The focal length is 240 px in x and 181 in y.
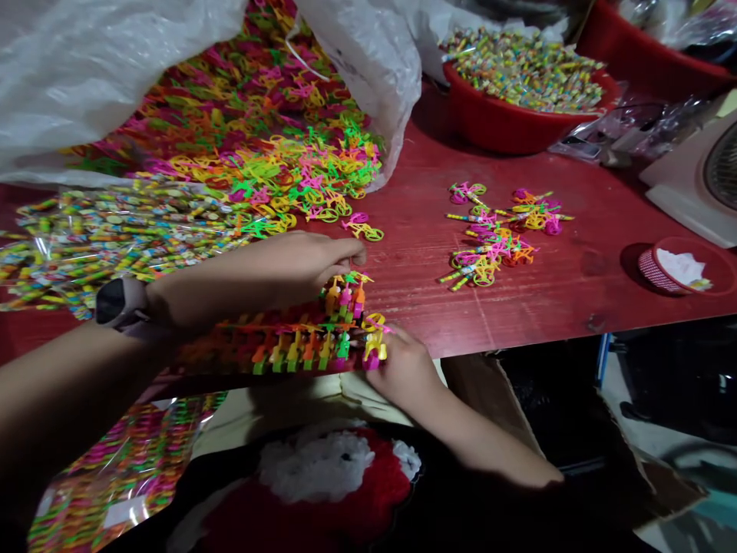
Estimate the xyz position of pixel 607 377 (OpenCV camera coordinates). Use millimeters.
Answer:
(1009, 562, 896)

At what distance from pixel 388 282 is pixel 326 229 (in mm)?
158

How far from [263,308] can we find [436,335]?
0.778 feet

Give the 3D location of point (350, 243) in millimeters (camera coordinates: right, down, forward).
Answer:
(-15, -38, 216)

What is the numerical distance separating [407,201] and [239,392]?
501 mm

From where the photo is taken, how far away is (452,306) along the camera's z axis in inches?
13.91

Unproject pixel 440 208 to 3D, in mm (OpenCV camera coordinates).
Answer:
(136, -167, 434)

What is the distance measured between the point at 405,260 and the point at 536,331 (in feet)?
0.81

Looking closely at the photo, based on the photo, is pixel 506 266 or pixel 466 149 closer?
pixel 506 266

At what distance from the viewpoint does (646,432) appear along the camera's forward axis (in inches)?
31.37

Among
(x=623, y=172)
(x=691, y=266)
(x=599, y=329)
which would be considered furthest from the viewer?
(x=623, y=172)

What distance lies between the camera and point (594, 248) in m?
0.40

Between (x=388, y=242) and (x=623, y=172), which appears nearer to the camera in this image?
(x=388, y=242)

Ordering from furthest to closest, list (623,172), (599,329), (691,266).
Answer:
(623,172)
(691,266)
(599,329)

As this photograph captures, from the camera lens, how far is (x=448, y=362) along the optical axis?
2.699 ft

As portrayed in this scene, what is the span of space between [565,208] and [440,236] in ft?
0.95

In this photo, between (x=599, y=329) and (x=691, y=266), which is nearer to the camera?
(x=599, y=329)

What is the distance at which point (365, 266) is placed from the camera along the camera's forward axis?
38.4cm

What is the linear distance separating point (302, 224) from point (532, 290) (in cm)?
41.0

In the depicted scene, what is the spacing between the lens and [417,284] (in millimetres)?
368

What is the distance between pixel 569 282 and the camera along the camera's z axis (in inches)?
14.65

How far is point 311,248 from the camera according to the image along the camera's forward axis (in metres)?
0.19

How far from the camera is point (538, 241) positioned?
1.332ft
